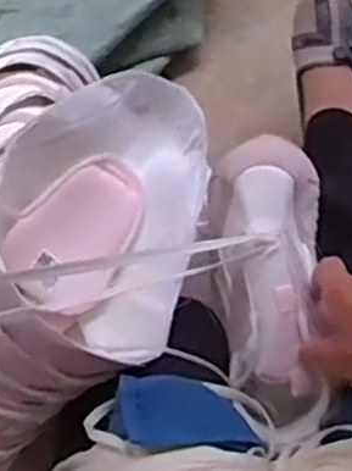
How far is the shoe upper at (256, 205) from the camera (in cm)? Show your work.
Edges: (286, 139), (274, 415)
Real size ≈ 22.3 cm
Size in pixels = √((286 − 274)² + (415 − 139)²) = 276 px
Focal length ≈ 830 px
Distance = focal length × real size / size in pixels = 830 × 22.3 / 276 = 67.1 cm
